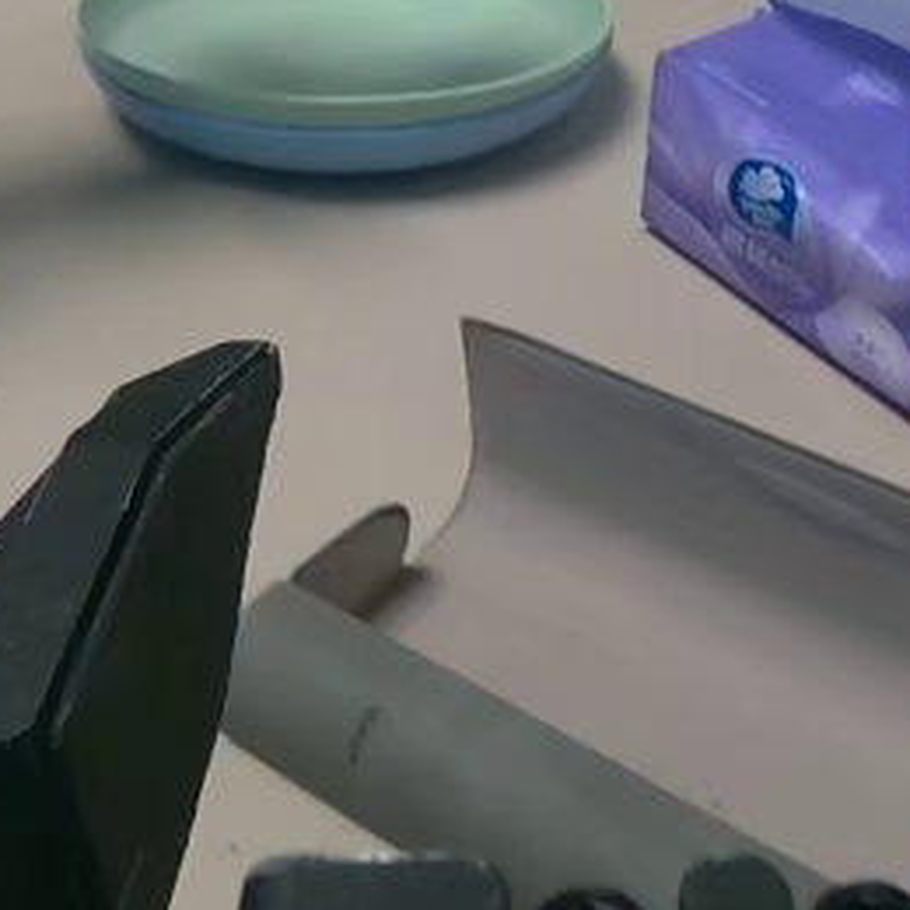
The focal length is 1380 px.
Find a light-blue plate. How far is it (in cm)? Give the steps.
Location: (309, 120)
Endpoints: (82, 54), (607, 54)
Apparent span = 607 - 82 = 525 px
Physical span ≈ 17.1 cm
Depth = focal length * physical span / apparent span = 1380 * 17.1 / 525 = 44.9 cm
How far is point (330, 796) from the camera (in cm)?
24.4
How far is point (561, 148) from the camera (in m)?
0.47
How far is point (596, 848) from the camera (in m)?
0.22
